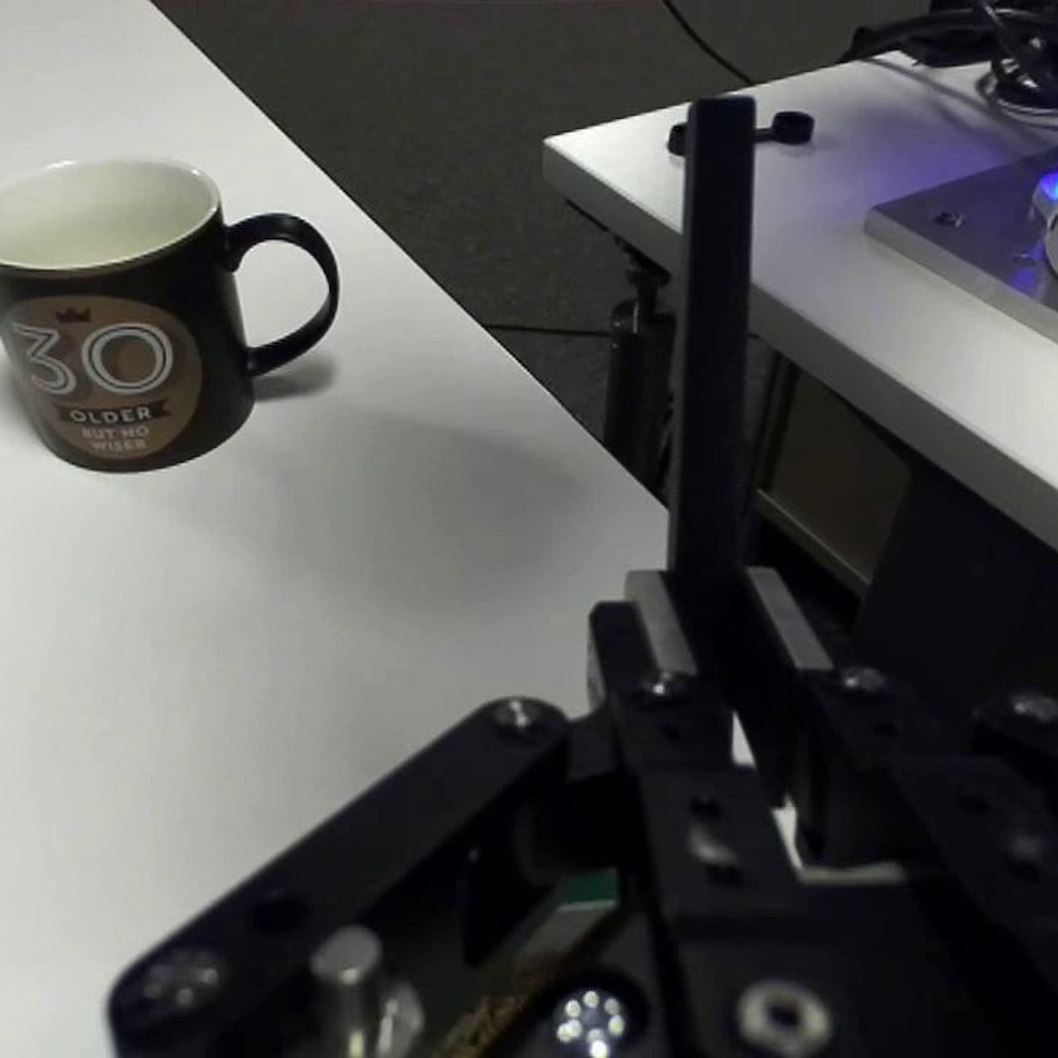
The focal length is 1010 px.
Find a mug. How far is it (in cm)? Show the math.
Location: (124, 318)
Opposite edges: (9, 356), (318, 234)
Span in pixels = √((318 − 9)² + (356 − 234)²) = 332 px
True span ≈ 11.9 cm
Distance = focal length × true span / span in pixels = 1010 × 11.9 / 332 = 36.2 cm
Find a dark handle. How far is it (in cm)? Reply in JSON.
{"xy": [274, 225], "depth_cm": 37.2}
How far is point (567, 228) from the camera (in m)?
2.036
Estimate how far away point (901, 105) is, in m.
0.609
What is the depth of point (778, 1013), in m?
0.072
